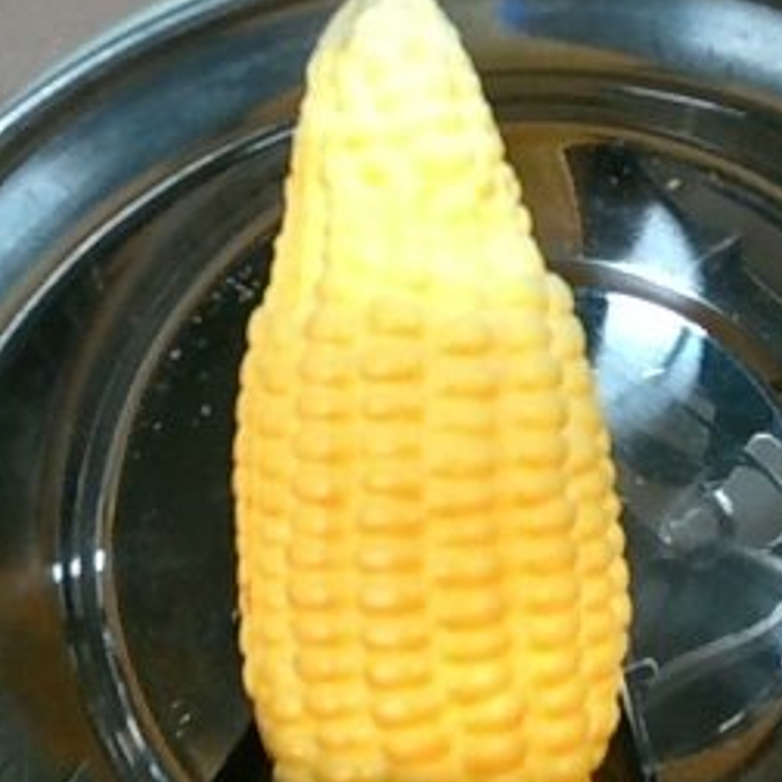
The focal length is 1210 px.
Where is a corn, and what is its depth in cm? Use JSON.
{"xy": [423, 473], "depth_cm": 12.2}
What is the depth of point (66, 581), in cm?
20.0
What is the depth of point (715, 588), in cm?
24.3
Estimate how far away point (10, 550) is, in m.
0.190
